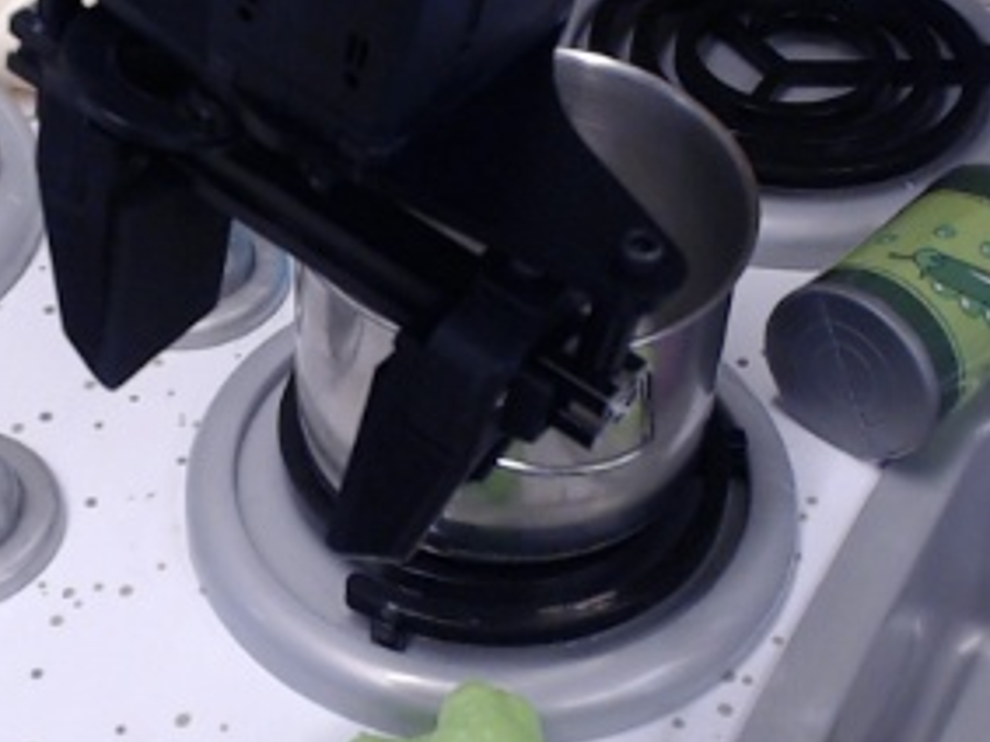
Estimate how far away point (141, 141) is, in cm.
28.4
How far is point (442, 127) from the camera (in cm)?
26.3
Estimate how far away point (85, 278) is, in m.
0.298
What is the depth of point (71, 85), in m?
0.279
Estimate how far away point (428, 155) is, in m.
0.259
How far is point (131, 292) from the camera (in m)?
0.306
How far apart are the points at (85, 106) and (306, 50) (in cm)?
4.0
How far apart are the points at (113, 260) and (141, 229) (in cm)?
0.6
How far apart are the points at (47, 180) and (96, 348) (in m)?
0.028
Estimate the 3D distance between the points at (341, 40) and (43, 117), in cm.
5.4
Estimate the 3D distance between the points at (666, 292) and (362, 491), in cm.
5.7
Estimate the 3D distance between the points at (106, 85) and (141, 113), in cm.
0.6
